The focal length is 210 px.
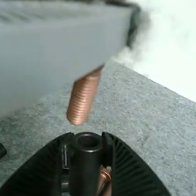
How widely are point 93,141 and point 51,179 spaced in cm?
4.2

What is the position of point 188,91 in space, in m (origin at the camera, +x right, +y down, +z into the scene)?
(0.193, -0.014, 0.452)

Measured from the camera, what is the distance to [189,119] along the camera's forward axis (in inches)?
15.37

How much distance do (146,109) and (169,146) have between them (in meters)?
0.09

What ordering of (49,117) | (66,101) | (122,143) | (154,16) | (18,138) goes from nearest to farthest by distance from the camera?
(122,143) → (18,138) → (49,117) → (66,101) → (154,16)

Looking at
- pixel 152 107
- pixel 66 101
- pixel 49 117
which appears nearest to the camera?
pixel 49 117

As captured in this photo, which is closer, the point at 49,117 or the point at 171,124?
the point at 49,117

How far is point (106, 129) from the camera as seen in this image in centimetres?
31.2

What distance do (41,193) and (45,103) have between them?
25.5cm

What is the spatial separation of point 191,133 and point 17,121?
275 mm

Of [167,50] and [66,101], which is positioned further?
[167,50]

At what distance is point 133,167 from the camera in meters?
0.10

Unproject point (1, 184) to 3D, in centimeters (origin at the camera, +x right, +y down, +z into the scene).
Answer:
(-9.6, 8.6, 21.3)

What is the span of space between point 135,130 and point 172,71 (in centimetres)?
19.5

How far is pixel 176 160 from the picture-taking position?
298 millimetres

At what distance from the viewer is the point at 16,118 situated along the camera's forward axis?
0.942 feet

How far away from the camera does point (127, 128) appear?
0.33 meters

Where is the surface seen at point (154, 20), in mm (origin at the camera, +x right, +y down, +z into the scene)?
(116, -161, 439)

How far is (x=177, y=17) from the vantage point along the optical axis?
0.41 meters

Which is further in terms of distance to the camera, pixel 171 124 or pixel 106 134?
pixel 171 124

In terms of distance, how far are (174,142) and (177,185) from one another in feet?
0.26

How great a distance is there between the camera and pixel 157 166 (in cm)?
27.9

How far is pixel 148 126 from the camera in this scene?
0.34 meters
